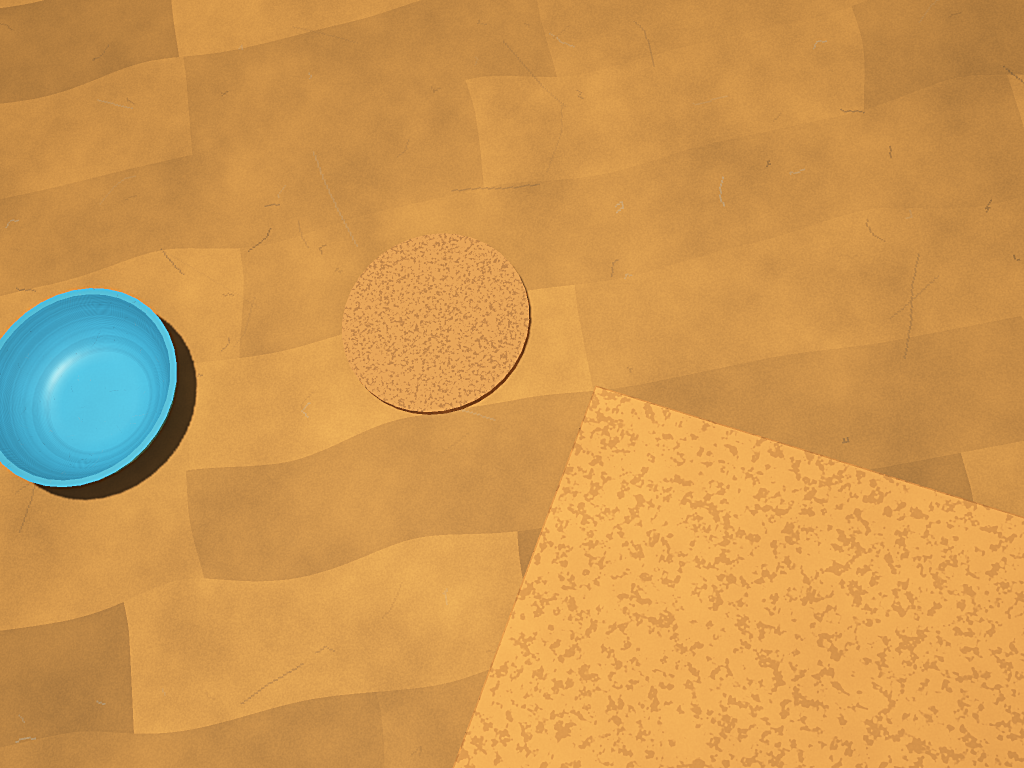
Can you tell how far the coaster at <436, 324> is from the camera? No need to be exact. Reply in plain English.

I'd estimate 0.61 m.

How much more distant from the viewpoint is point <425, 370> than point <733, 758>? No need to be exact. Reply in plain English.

Something like 0.10 m.

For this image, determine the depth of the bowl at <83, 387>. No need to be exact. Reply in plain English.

The bowl at <83, 387> sits about 0.62 m away.

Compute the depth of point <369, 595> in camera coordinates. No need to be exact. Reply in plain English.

Close to 0.57 m.

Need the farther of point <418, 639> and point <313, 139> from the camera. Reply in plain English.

Point <313, 139>, I'd say.

